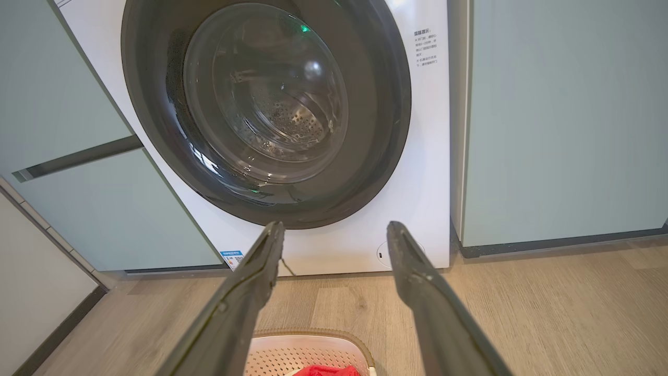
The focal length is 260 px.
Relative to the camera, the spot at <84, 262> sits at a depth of 84.7cm.
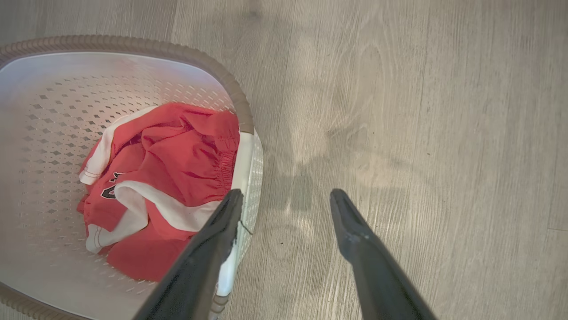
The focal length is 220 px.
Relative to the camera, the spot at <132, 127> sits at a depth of 25.4cm.
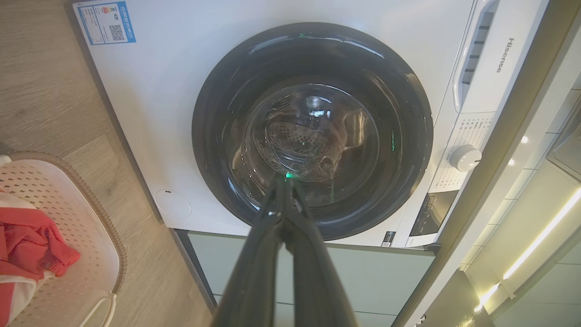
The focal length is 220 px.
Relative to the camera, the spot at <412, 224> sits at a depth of 60.0cm.
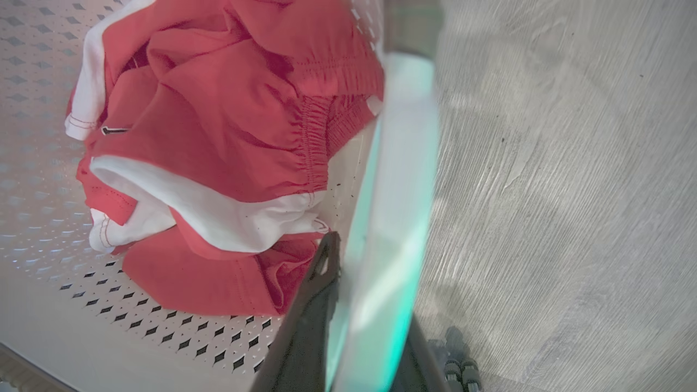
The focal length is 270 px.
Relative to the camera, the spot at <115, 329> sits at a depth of 14.1cm.
